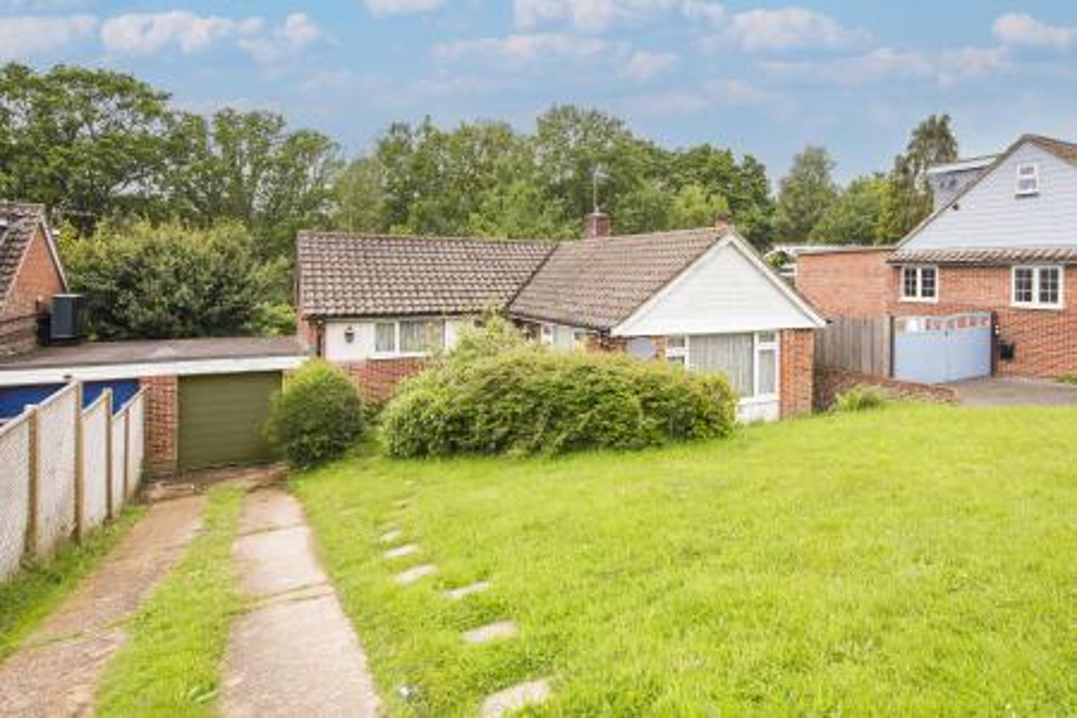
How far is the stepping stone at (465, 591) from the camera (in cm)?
653.5
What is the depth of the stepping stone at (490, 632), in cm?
557.4
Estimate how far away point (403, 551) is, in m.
8.336
